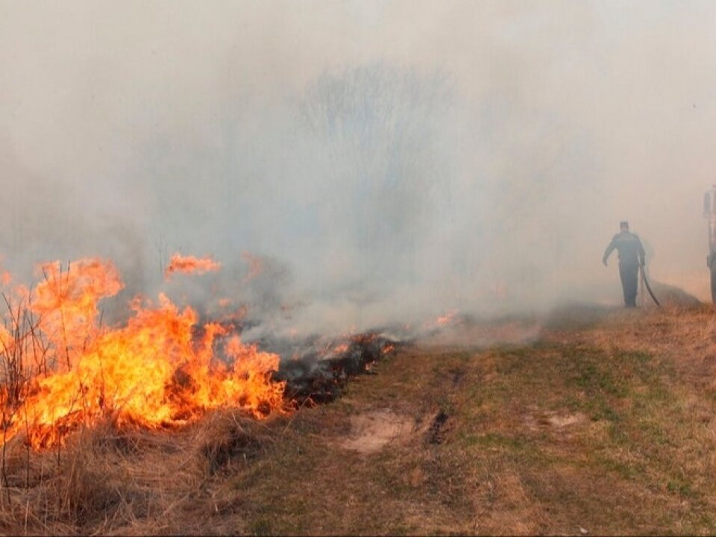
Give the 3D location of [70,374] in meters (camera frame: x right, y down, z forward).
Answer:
(-3.09, 1.14, 6.98)

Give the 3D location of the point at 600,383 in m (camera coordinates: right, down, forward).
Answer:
(3.36, 1.60, 8.91)

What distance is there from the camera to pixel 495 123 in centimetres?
2194

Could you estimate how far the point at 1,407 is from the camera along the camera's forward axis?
263 inches

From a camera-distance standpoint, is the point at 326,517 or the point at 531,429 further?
the point at 531,429

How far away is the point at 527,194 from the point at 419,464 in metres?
16.5

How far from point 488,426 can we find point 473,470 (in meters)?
1.39

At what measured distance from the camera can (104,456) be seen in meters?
6.22

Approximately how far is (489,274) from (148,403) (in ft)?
44.2

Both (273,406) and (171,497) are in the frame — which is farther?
(273,406)

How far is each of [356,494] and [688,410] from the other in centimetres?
428

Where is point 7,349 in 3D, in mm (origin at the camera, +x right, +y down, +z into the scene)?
(-3162, 730, 5848)

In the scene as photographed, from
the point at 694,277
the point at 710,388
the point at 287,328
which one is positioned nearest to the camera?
the point at 710,388

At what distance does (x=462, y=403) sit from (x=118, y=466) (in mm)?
4270

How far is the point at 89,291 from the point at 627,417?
22.0ft

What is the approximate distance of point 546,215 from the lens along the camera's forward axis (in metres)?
20.9

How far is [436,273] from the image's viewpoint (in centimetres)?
1872

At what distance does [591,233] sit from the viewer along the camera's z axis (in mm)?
20924

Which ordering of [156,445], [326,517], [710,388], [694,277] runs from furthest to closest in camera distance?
1. [694,277]
2. [710,388]
3. [156,445]
4. [326,517]

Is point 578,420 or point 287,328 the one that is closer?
point 578,420

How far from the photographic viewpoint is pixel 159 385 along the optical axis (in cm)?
761

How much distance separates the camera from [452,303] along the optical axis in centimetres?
1652

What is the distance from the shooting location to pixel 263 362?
8.90 metres
